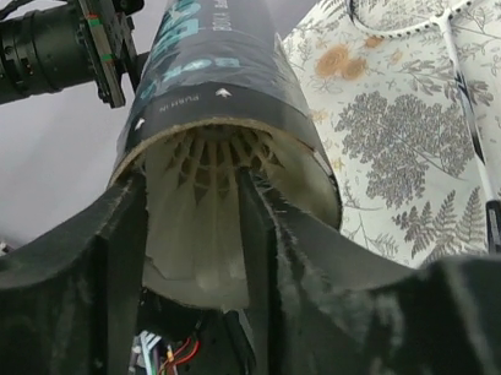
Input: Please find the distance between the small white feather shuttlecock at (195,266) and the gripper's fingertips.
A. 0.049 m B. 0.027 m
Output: B
